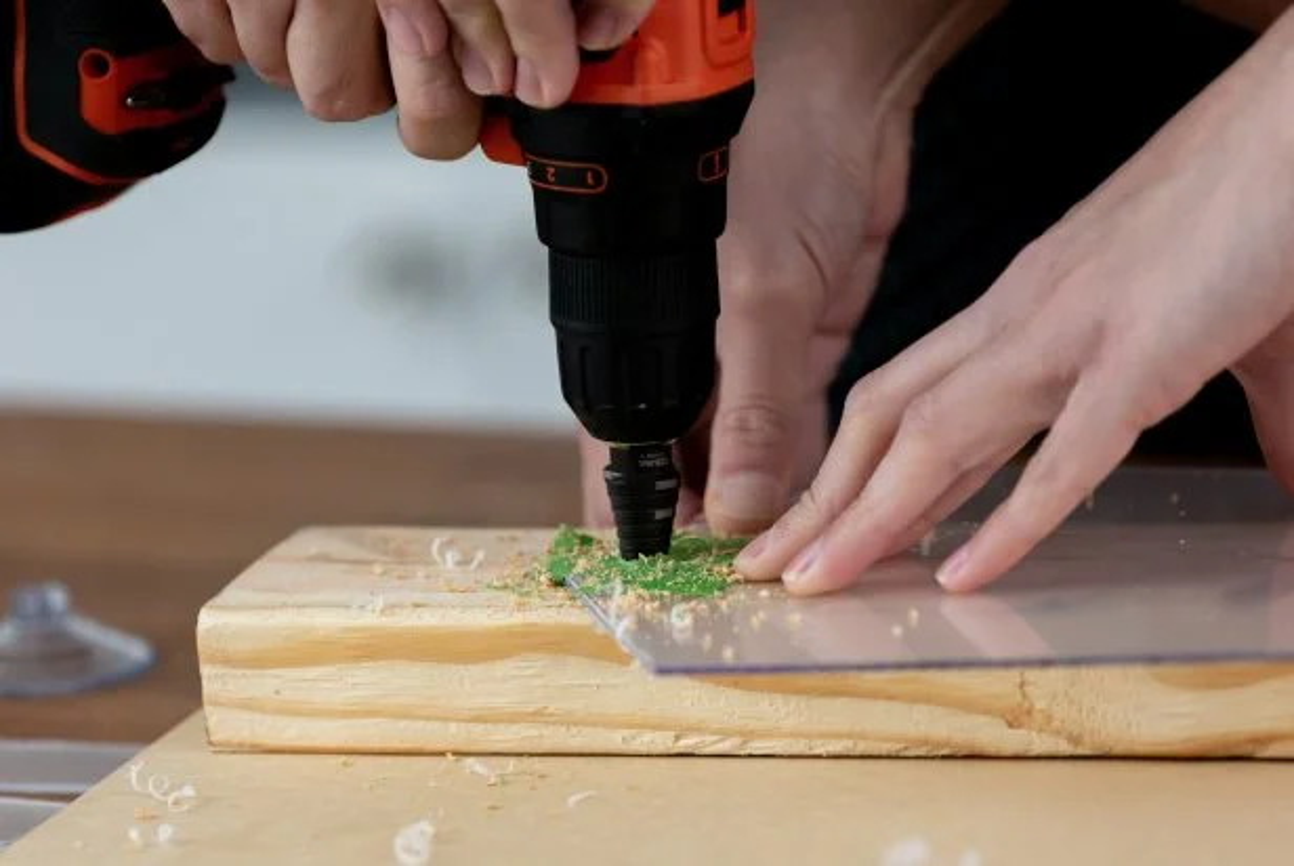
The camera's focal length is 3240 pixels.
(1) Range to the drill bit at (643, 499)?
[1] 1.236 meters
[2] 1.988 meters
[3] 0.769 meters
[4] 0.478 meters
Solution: [3]
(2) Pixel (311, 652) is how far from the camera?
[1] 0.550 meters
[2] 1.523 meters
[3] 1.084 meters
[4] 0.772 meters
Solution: [4]
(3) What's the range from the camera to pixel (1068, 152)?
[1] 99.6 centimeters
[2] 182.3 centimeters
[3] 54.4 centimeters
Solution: [1]
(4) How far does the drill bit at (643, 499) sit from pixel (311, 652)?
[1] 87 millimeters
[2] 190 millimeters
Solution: [1]
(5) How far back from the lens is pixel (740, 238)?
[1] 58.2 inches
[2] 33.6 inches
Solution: [2]
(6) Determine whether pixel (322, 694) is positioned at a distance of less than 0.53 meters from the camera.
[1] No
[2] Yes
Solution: [1]
